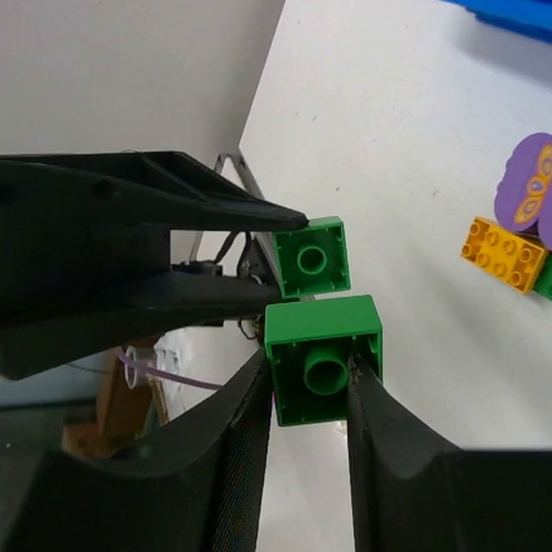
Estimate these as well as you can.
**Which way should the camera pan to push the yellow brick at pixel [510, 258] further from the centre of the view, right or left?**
left

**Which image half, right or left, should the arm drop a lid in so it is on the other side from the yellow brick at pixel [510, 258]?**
left

